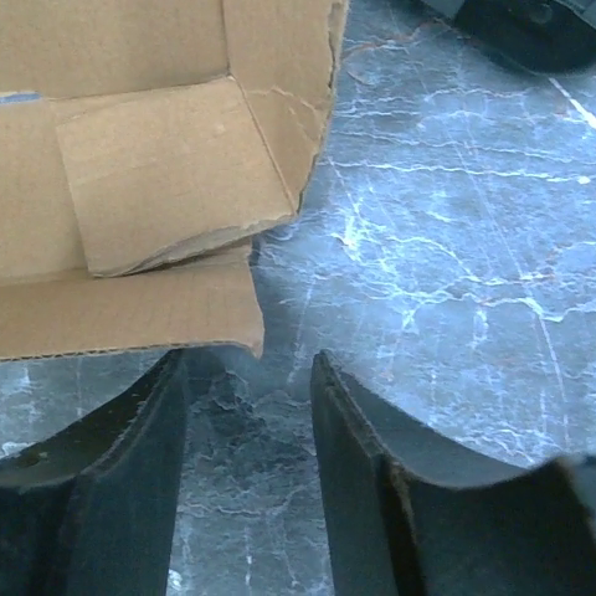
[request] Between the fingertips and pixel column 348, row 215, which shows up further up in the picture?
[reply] pixel column 348, row 215
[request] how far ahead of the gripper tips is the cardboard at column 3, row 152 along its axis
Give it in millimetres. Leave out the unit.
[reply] 57
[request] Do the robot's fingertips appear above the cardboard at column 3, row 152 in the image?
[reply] no
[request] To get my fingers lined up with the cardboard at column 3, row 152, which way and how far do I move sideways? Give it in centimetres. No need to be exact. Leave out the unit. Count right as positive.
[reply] -8
